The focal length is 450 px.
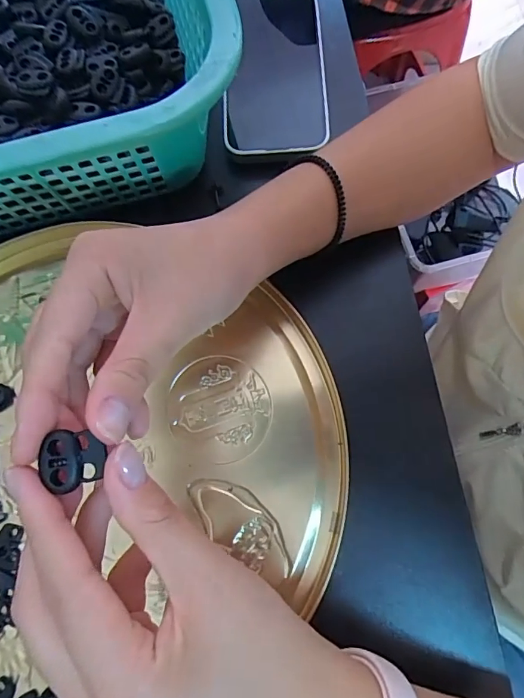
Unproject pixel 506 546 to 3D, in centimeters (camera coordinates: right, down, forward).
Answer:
(18.2, 14.7, 33.6)

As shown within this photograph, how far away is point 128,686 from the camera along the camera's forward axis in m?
0.133

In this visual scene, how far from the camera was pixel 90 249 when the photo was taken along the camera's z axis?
0.175 metres

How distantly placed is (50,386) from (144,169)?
15.9cm

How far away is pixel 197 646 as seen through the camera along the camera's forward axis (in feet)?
0.488

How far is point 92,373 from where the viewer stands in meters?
0.208

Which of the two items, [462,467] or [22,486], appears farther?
[462,467]

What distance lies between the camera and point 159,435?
0.270 metres

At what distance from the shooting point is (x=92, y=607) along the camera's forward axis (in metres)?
0.142

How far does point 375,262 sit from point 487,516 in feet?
0.697

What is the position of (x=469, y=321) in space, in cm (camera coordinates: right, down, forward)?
(15.2, -2.0, 33.1)

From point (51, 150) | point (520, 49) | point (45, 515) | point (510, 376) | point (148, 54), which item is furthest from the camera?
point (510, 376)

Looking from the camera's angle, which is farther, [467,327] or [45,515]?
[467,327]

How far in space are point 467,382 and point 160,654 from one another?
29.8 cm

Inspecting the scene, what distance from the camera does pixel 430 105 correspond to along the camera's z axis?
279 millimetres

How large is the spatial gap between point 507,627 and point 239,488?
0.293 m

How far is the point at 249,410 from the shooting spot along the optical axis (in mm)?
273

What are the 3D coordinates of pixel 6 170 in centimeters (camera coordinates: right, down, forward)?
(-11.9, -8.3, 21.1)

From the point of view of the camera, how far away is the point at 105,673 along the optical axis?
134mm

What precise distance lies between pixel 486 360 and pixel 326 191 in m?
0.191

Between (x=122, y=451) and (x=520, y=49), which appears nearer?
(x=122, y=451)

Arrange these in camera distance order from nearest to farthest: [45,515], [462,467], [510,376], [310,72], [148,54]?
[45,515] < [148,54] < [510,376] < [462,467] < [310,72]

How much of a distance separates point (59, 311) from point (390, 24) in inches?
32.31
